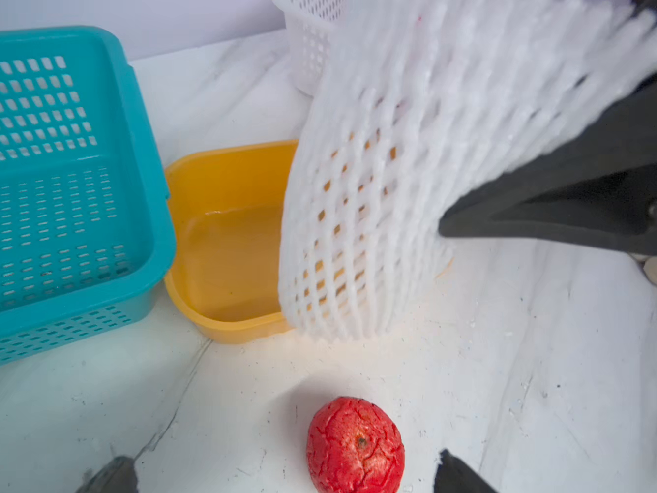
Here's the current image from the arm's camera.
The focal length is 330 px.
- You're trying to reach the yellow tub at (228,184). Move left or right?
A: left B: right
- A
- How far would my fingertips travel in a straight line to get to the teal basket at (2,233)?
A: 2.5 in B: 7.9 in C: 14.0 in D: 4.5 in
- C
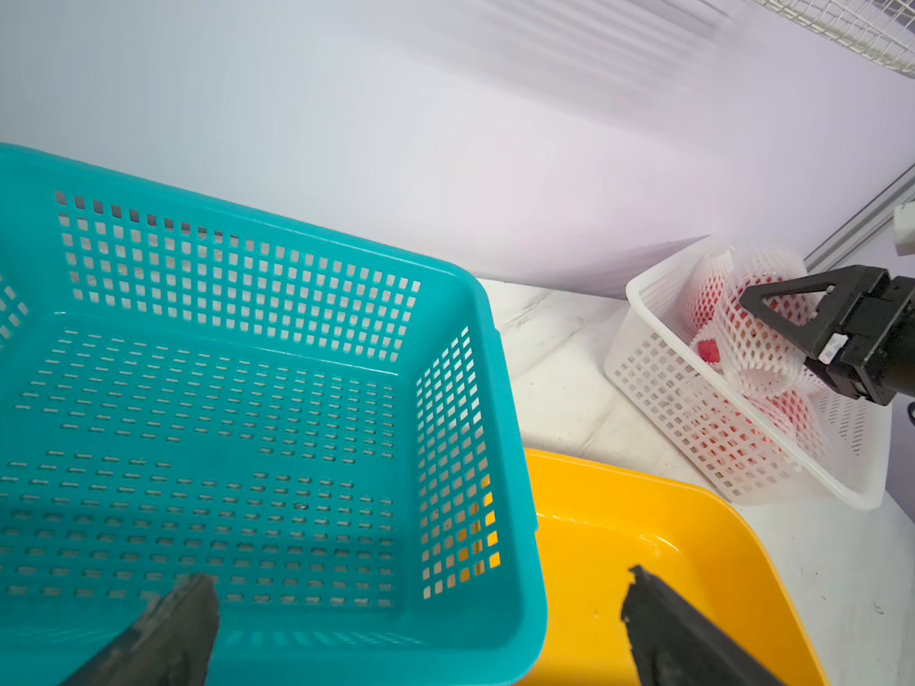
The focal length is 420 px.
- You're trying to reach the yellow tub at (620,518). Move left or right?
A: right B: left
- A
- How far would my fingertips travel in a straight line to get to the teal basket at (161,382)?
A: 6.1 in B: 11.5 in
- B
